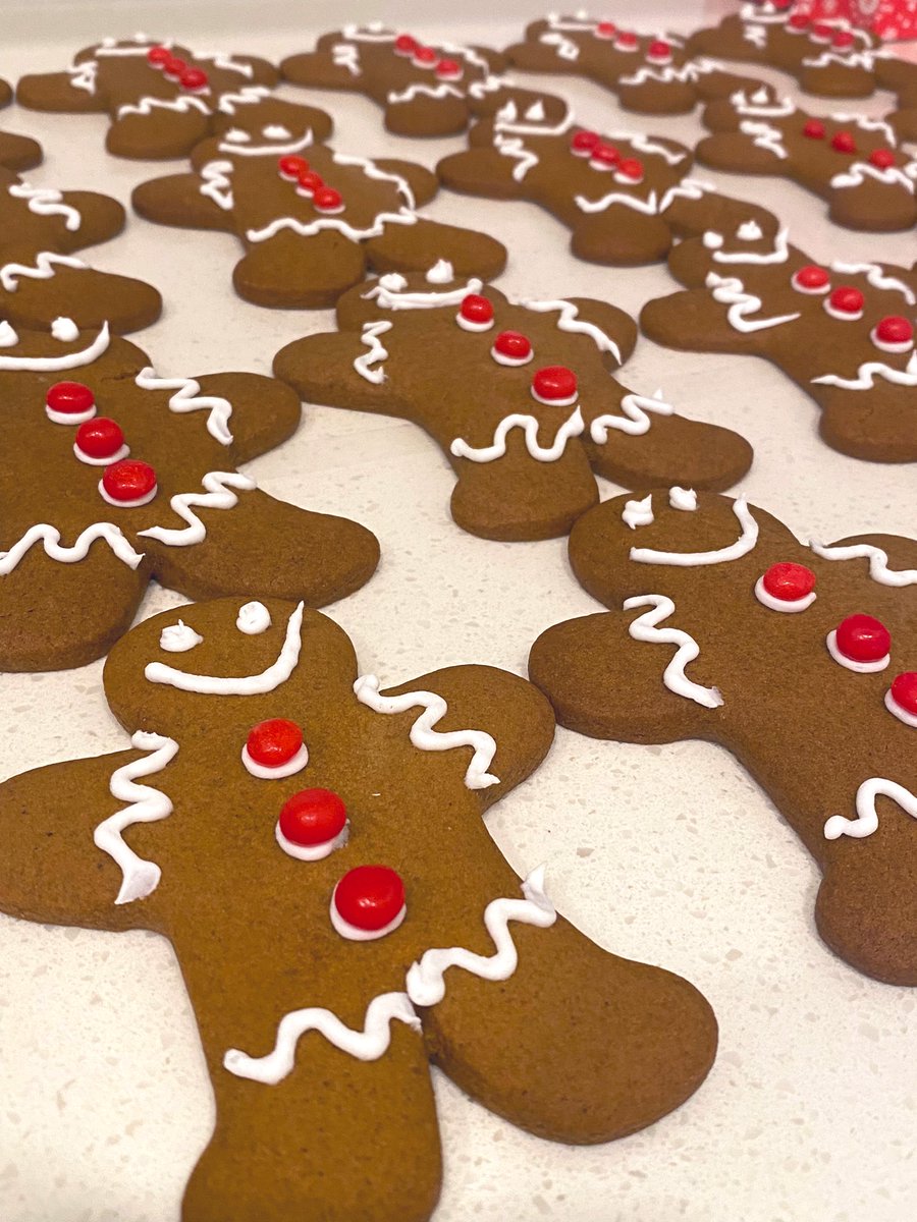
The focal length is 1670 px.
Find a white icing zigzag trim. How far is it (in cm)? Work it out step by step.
Position in the image: (137, 814)
Edge pixels: (123, 903), (148, 733)
Size in the image = sqrt((148 - 123)**2 + (903 - 733)**2) = 172 px
Physical size ~ 2.4 cm
Depth = focal length * physical size / size in the image = 1670 * 2.4 / 172 = 23.3 cm
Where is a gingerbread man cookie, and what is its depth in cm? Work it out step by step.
Position in the image: (508, 397)
Edge pixels: (292, 342), (736, 478)
Size in the image = sqrt((736 - 292)**2 + (478 - 342)**2) = 464 px
Physical size ~ 9.0 cm
Depth = focal length * physical size / size in the image = 1670 * 9.0 / 464 = 32.4 cm
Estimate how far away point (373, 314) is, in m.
0.35
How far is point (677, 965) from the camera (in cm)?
23.5
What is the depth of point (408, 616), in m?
0.28
